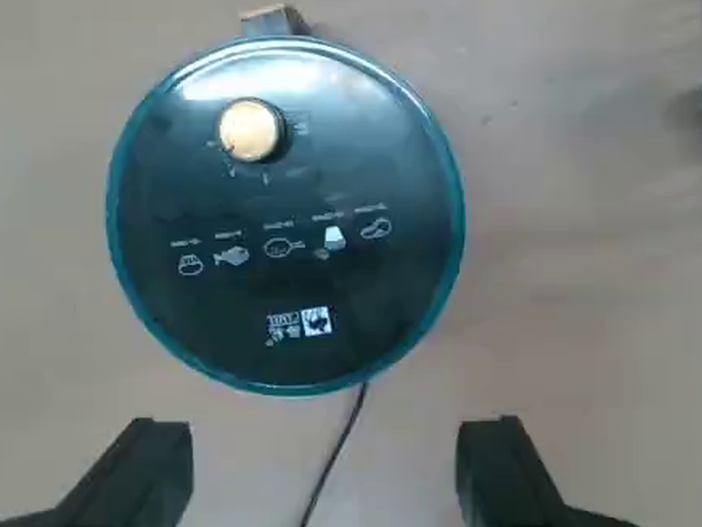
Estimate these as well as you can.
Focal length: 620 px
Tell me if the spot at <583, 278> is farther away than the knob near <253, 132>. Yes.
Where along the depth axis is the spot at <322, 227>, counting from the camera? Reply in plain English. Somewhere near 35.3 cm.
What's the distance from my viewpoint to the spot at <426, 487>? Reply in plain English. It's 66.6 cm away.
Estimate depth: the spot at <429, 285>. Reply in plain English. Roughly 35.4 cm from the viewpoint.
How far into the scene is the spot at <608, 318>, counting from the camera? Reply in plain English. Looks like 60.8 cm.
